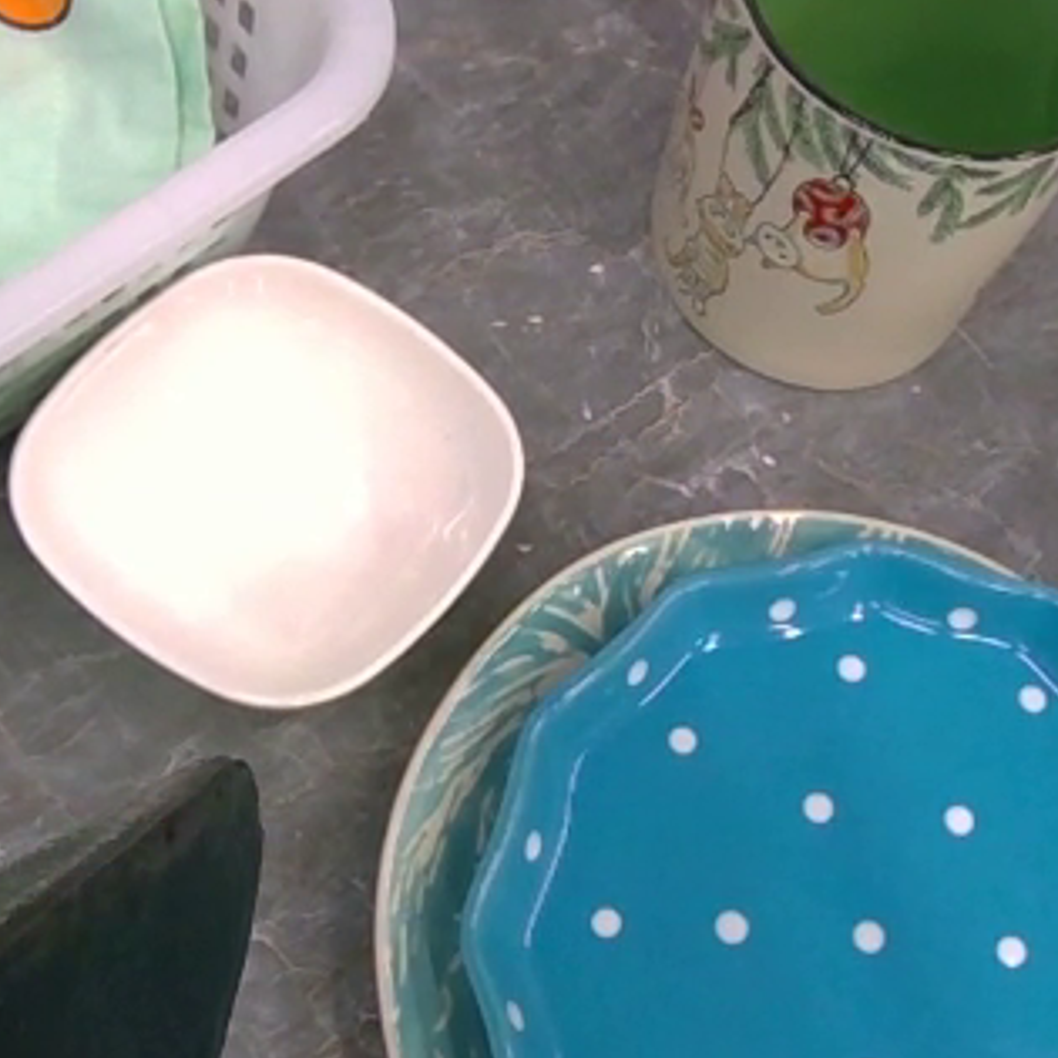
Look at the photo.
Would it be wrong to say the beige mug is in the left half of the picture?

yes

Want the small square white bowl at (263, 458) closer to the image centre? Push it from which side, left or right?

left

